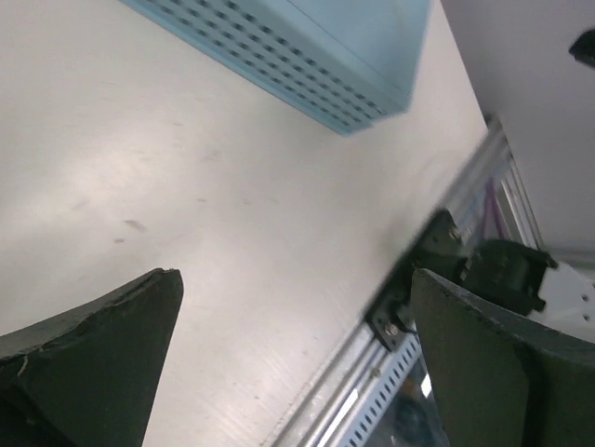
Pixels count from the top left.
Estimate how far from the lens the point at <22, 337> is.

3.3 in.

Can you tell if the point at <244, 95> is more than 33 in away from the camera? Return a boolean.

False

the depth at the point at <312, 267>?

16.0 in.

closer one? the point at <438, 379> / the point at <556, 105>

The point at <438, 379>.

